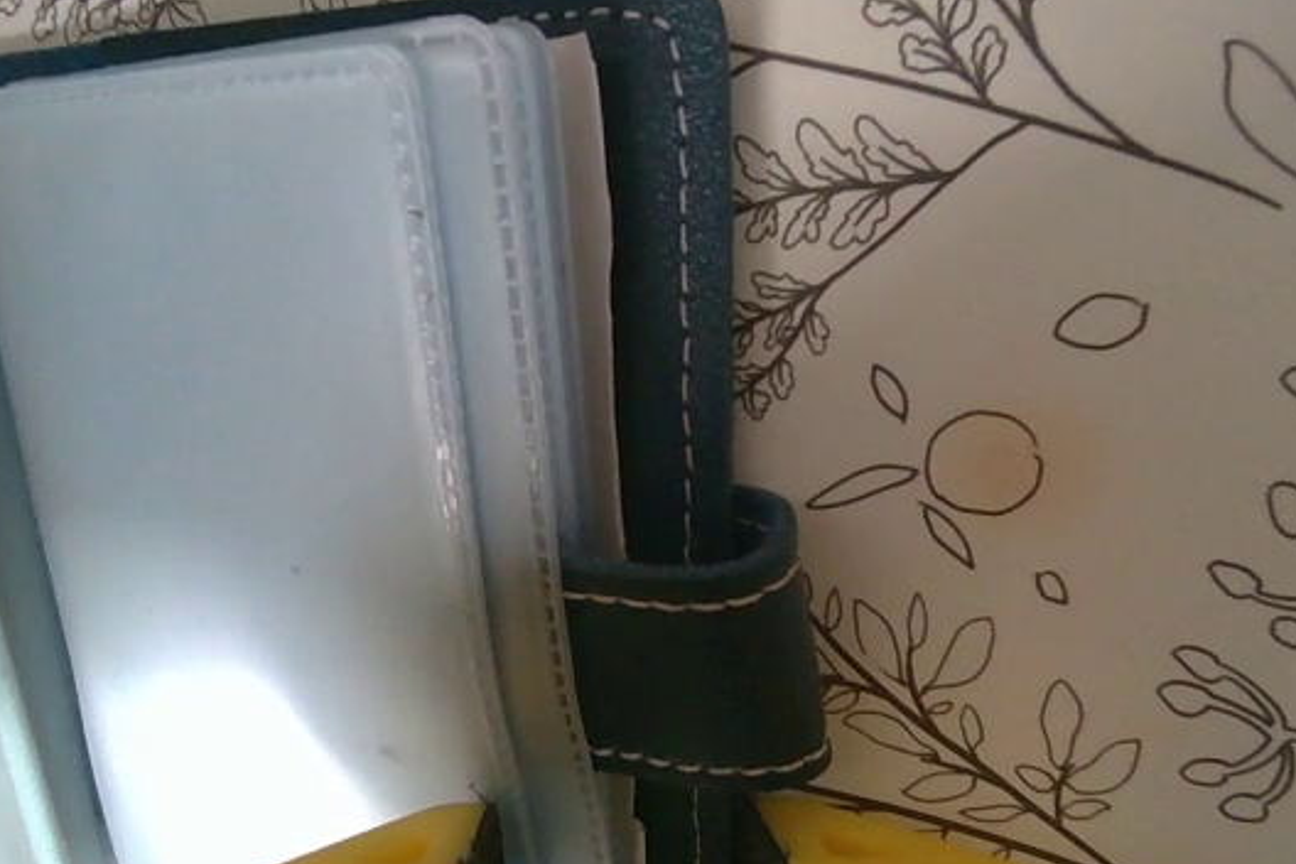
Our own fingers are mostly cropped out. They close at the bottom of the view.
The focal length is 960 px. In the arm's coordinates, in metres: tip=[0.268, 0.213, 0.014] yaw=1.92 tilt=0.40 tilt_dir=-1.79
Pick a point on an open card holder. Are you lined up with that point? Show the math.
Open card holder: pixel (666, 258)
Where the gripper would land: (623, 843)
Gap right in the picture ≈ 0.004 m
Gap up in the picture ≈ 0.056 m
Picture right, in the arm's axes = (cos(yaw), sin(yaw)) = (cos(1.92), sin(1.92)) = (-0.342, 0.940)
Picture up, in the arm's axes = (-sin(yaw), cos(yaw)) = (-0.940, -0.342)
Move = gap right × picture right + gap up × picture up = 0.004 × (-0.342, 0.940) + 0.056 × (-0.940, -0.342) = (-0.054, -0.015) m
Target = tip + move = (0.268, 0.213) + (-0.054, -0.015) = (0.214, 0.198) m
Length of the move = √((-0.054)² + (-0.015)²) = 0.056 m
Lined up (within 0.02 m)? 0.056 ≥ 0.02, so no
